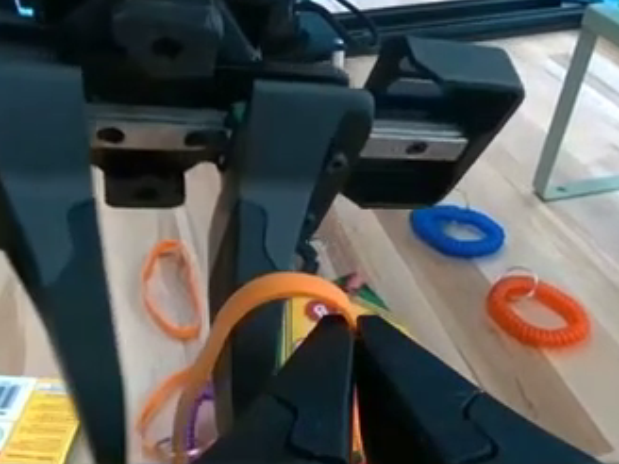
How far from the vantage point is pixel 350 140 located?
140 millimetres

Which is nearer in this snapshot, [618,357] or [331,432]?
[331,432]

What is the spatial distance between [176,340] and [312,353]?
263mm

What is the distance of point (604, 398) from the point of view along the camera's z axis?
12.11 inches

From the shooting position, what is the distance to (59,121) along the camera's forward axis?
0.377 feet

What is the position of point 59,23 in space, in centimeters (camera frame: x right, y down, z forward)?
(-5.5, -4.6, 13.3)

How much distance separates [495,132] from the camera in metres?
0.166

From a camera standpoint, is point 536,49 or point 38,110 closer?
point 38,110

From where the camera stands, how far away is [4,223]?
0.115m

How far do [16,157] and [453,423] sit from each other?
0.300ft

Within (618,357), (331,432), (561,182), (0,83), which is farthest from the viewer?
(561,182)

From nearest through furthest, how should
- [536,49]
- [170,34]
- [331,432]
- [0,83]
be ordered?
1. [331,432]
2. [0,83]
3. [170,34]
4. [536,49]

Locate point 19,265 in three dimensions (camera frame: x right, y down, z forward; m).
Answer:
(-0.055, 0.006, 0.115)

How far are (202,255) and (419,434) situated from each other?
1.091ft

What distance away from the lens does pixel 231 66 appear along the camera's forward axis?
5.66 inches

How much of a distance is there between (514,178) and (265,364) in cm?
38.0

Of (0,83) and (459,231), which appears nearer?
(0,83)

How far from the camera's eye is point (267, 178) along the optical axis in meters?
0.133

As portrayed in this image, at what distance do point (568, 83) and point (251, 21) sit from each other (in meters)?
0.298

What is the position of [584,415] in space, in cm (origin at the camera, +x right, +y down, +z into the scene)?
(13.5, 9.0, 30.0)

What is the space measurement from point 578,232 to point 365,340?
1.180 ft

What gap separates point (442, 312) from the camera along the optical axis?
1.157 feet

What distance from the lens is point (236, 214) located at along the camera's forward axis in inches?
5.10
